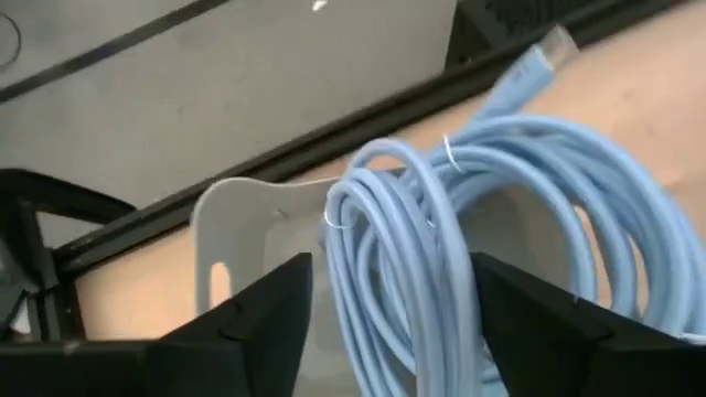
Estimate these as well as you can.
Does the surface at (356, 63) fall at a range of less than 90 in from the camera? Yes
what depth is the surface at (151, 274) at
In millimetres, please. Estimated at 261 mm.
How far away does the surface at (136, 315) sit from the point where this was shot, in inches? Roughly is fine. Estimated at 10 in.
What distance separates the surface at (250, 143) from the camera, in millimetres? It's 1239 mm away.
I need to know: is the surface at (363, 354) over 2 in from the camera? Yes
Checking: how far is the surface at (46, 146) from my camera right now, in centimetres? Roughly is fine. Looks like 134 cm.
